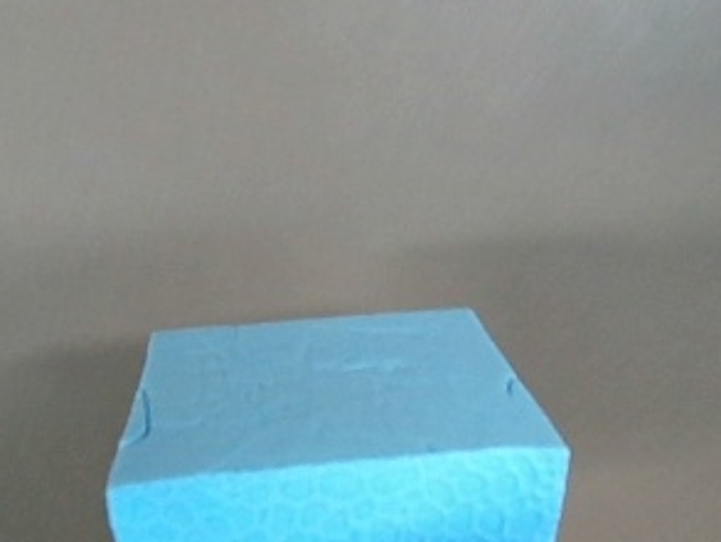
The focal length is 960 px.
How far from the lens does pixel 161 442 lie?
0.422 ft

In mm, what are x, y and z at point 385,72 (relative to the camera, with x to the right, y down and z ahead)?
(7, -54, 255)

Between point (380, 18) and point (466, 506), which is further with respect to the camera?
point (380, 18)

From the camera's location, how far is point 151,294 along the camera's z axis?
260 mm

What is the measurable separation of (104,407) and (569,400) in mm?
129

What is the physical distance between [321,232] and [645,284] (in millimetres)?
94

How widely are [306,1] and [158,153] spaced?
0.06 meters

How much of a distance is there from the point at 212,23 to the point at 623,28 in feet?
0.37

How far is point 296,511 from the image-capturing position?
121mm

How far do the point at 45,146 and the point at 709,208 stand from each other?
0.18 m

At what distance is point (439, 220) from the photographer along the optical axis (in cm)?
26.3

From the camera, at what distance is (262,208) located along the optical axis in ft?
0.85

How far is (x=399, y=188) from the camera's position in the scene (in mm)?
260

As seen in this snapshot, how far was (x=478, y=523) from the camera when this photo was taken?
12.5 cm

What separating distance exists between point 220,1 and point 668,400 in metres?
0.17

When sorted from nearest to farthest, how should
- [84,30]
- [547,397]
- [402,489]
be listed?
[402,489]
[84,30]
[547,397]

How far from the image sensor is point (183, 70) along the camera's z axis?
25.2cm

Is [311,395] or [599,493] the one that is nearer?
[311,395]

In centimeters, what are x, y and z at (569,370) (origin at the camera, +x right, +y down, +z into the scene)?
(6.0, 2.8, 27.2)

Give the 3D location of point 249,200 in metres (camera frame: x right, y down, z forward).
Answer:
(-0.030, -0.019, 0.258)

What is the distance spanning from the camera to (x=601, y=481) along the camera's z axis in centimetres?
27.8

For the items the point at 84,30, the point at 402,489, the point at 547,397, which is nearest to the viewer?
the point at 402,489
